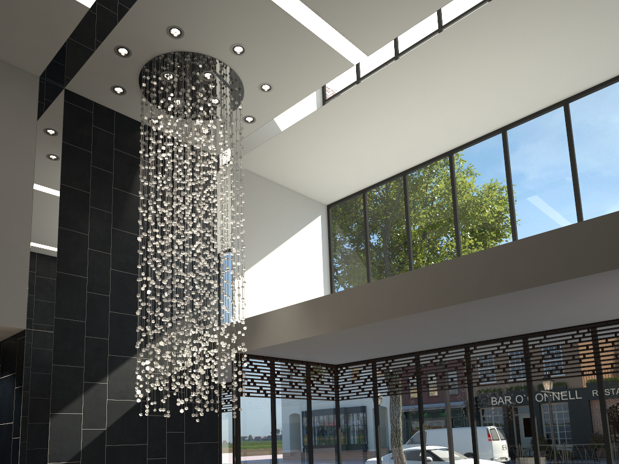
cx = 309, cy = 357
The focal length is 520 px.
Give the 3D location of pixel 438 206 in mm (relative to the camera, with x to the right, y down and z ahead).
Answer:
(2072, -2413, 8369)

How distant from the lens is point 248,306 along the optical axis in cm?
829

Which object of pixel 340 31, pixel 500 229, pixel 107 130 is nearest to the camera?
pixel 340 31

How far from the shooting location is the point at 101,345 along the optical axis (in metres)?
6.45

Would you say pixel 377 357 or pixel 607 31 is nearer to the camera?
pixel 607 31

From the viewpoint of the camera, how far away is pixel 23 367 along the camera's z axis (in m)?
5.79

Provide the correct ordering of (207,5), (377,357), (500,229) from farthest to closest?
1. (377,357)
2. (500,229)
3. (207,5)

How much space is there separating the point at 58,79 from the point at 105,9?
139 centimetres

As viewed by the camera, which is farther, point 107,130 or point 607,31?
point 107,130

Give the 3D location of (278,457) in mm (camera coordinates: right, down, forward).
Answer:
(-496, 1603, 8309)

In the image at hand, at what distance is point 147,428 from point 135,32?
15.1 feet

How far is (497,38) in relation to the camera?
5986 millimetres

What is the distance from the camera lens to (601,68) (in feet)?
21.4

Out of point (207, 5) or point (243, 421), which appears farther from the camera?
point (243, 421)

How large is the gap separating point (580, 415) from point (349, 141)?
5101 mm

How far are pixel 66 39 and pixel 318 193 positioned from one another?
477cm

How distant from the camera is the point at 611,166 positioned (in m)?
6.65

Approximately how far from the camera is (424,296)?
5.70 meters

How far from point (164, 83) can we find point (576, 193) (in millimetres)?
5373

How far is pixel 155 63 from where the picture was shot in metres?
6.18

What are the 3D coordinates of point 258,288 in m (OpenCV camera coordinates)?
(-0.83, -1.12, 8.49)

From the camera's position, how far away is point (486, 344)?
752cm

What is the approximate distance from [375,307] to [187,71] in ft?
11.4
